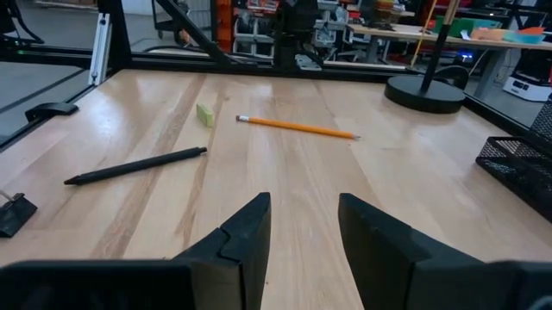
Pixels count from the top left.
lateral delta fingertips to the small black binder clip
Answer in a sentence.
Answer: To line the gripper up with the small black binder clip, it needs to move 0.226 meters left.
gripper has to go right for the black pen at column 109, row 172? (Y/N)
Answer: N
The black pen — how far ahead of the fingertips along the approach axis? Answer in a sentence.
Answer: The remaining forward travel before the fingers are even with the black pen is 0.169 meters.
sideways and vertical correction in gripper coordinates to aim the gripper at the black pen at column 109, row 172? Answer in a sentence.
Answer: The sideways and vertical offset from the gripper's axis to the black pen at column 109, row 172 is 0.185 meters left and 0.062 meters down.
